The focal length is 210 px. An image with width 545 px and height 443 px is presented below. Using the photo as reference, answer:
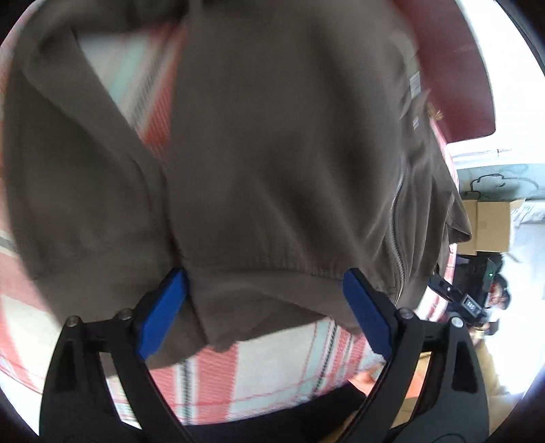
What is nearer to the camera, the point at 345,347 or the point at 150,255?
the point at 150,255

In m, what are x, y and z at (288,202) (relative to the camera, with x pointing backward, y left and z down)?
(-0.122, -0.011, -0.012)

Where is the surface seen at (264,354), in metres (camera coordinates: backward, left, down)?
(-0.131, 0.004, 0.096)

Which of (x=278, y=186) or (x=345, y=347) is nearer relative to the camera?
(x=278, y=186)

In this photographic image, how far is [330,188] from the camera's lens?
0.409ft

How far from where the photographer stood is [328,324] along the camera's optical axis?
0.529 feet

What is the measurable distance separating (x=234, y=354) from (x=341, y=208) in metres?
0.120

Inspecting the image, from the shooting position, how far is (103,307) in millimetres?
81

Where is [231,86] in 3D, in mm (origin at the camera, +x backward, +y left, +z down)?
(-106, 23, -83)

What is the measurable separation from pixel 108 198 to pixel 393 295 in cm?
24.4

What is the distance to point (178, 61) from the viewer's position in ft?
0.319

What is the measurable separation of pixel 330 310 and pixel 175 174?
13.5 cm

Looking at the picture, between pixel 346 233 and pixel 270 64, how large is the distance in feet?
0.403

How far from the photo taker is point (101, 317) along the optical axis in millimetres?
79

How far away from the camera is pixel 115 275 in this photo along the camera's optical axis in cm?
8.7

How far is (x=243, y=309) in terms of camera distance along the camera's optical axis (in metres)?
0.120

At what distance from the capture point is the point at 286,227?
0.393 feet

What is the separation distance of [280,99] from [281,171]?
0.047 m

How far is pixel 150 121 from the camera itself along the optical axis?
3.78 inches

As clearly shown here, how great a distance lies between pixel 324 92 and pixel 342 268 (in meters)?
0.120

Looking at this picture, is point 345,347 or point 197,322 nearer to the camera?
point 197,322
